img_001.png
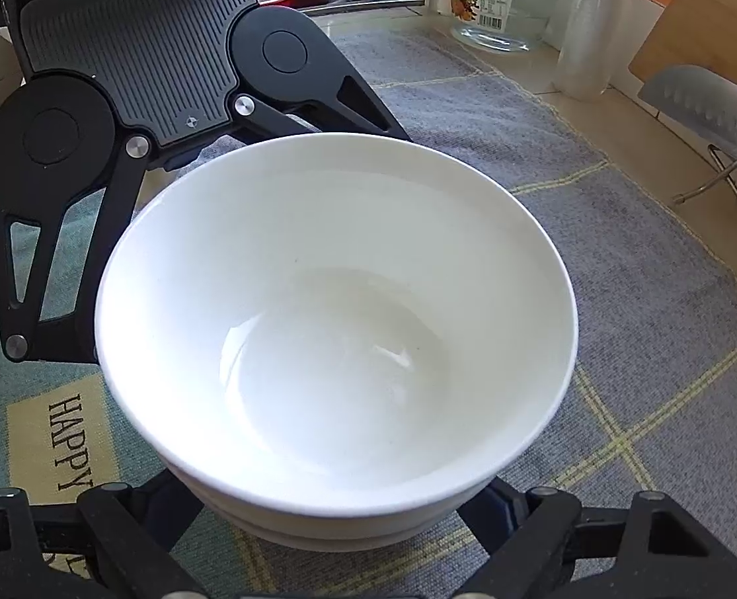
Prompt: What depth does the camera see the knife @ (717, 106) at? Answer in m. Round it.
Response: 0.26 meters

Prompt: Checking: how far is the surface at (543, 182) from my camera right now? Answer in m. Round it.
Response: 0.30 meters

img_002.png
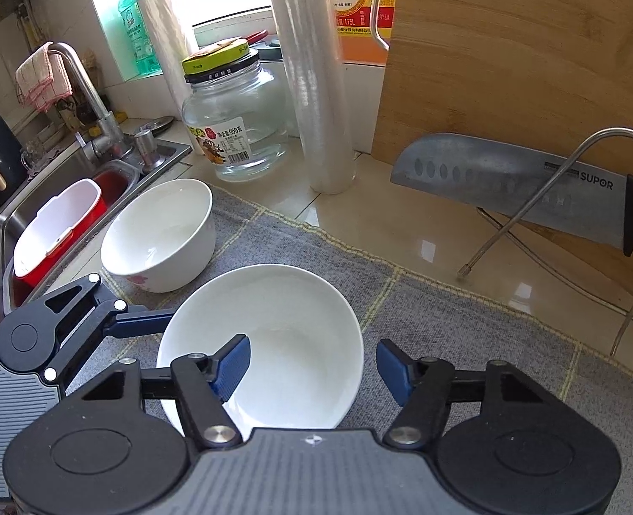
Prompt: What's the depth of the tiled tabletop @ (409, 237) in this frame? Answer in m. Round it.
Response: 0.25 meters

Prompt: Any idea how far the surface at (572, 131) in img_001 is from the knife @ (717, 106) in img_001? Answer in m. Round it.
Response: 0.12 meters

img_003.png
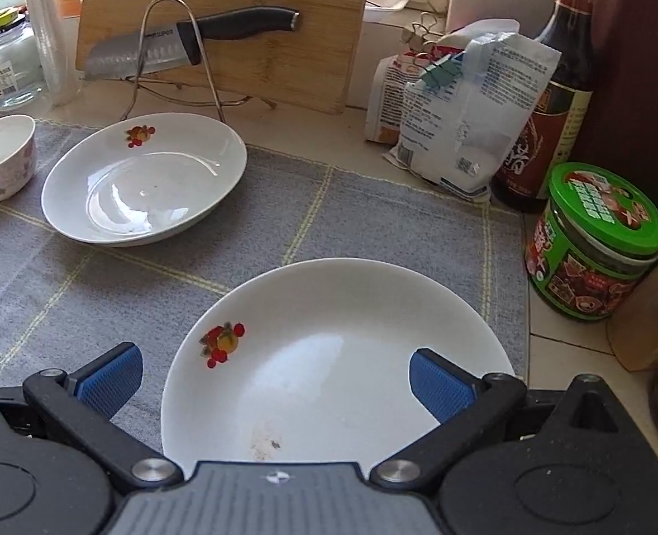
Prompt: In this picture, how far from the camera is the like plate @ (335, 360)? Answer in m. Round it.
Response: 0.25 meters

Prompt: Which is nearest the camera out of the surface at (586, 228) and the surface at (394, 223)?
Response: The surface at (586, 228)

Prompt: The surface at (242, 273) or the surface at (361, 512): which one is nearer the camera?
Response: The surface at (361, 512)

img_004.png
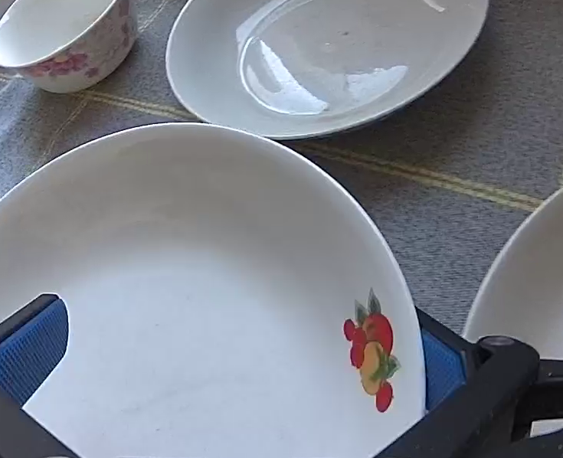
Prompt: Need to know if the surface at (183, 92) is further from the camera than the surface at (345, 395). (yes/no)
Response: Yes

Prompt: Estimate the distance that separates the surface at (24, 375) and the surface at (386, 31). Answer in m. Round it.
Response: 0.26 meters

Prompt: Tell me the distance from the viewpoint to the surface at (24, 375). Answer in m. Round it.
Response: 0.11 meters

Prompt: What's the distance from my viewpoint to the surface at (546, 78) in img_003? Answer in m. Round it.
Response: 0.26 meters

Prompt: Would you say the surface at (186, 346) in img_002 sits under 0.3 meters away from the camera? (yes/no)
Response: Yes

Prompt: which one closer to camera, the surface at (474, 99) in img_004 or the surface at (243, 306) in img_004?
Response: The surface at (243, 306) in img_004

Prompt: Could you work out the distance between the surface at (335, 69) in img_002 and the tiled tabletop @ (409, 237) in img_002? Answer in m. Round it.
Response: 0.15 meters

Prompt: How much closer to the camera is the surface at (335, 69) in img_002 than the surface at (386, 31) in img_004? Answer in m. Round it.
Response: 0.08 meters

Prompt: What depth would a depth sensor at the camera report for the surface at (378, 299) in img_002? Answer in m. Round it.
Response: 0.22 meters

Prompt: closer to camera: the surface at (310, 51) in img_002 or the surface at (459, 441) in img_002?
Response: The surface at (459, 441) in img_002

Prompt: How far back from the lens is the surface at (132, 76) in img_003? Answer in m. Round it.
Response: 0.39 meters

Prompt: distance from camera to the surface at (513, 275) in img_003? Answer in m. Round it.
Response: 0.30 meters

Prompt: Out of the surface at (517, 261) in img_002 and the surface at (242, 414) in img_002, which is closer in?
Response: The surface at (242, 414) in img_002

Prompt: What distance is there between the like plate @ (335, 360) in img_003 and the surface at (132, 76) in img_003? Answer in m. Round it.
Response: 0.38 meters

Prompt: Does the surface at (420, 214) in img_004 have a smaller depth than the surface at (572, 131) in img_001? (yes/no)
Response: Yes

